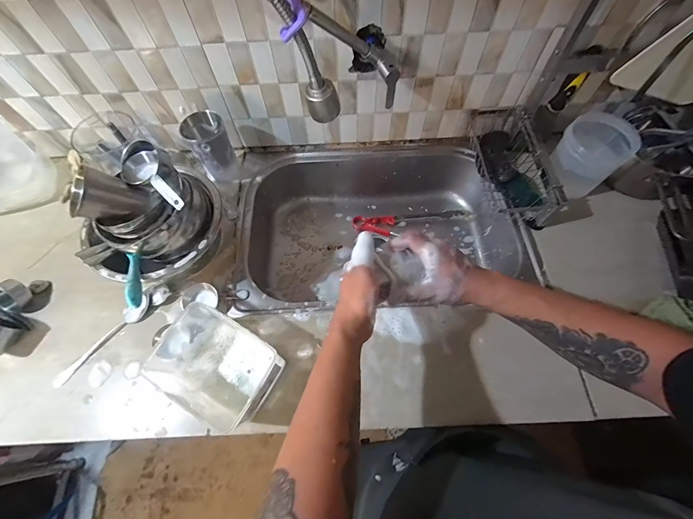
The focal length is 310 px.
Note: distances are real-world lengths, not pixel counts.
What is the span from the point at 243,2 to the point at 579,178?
67.6 cm

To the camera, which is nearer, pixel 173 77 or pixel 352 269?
pixel 352 269

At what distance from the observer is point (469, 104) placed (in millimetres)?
631

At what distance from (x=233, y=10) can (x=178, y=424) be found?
2.149 feet

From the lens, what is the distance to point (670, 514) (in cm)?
19.7

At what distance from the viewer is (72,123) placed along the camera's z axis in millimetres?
627

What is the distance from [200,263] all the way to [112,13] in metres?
0.407

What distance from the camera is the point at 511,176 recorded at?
0.638 metres

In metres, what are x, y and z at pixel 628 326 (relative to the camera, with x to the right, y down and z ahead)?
(0.306, 0.073, 0.333)

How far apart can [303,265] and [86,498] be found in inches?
52.08

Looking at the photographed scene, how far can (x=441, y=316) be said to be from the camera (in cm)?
54.1

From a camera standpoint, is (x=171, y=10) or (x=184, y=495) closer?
(x=171, y=10)

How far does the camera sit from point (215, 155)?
2.008ft

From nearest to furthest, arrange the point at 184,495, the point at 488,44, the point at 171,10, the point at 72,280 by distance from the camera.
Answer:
the point at 171,10
the point at 488,44
the point at 72,280
the point at 184,495

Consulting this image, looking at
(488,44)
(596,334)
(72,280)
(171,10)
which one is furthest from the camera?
(72,280)

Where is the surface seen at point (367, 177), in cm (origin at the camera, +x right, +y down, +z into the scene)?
(5.6, -22.1, 83.1)

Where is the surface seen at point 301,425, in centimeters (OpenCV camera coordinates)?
(-4.1, 15.2, 28.1)

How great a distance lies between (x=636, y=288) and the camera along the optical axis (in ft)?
1.912

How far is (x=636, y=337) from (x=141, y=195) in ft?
2.211

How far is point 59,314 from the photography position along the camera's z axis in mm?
566

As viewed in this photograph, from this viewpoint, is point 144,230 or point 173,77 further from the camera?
point 173,77

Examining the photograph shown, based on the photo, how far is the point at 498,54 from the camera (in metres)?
0.537

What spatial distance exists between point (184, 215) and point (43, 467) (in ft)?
4.221
